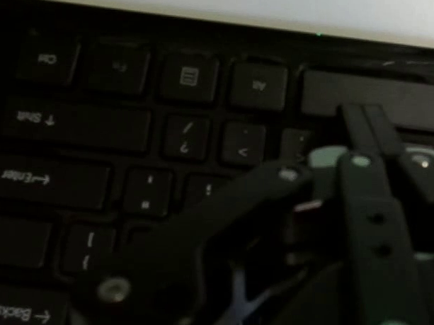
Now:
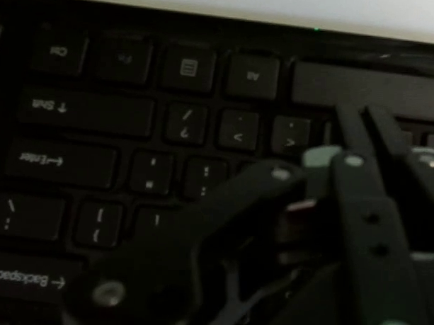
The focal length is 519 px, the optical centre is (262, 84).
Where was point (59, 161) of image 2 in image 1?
[45, 179]
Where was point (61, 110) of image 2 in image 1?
[49, 122]
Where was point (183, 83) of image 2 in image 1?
[183, 94]
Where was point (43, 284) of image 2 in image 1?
[25, 318]
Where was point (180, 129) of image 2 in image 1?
[180, 144]
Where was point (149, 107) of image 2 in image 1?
[145, 120]
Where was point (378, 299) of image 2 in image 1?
on the gripper
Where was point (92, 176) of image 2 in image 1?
[82, 196]
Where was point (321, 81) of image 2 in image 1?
[333, 90]
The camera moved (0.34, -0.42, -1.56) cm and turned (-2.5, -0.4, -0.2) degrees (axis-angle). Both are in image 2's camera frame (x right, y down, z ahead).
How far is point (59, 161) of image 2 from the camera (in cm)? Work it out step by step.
Same point in image 1: (45, 179)
Lens distortion: small
With the camera's turn undone = (45, 179) rotated by (2.5, 0.4, 0.2) degrees = (50, 155)
Parallax in x = 50 − 59 = -9 px, too small to triangulate
Estimated depth ≈ 18.1 cm
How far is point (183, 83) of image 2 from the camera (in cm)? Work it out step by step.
Same point in image 1: (183, 94)
Lens distortion: small
With the camera's turn undone = (183, 94) rotated by (2.5, 0.4, 0.2) degrees = (187, 71)
Parallax in y = 71 − 83 = -12 px
Pixels from centre = 71 − 84 = -13 px
Depth = (focal length × move down − pixels from centre × move ahead) / parallax = (519 × (-0.42) − (-13) × (-1.56)) / (-12) = (-217.98 − 20.28) / (-12) = -238.26 / (-12) = 19.9 cm
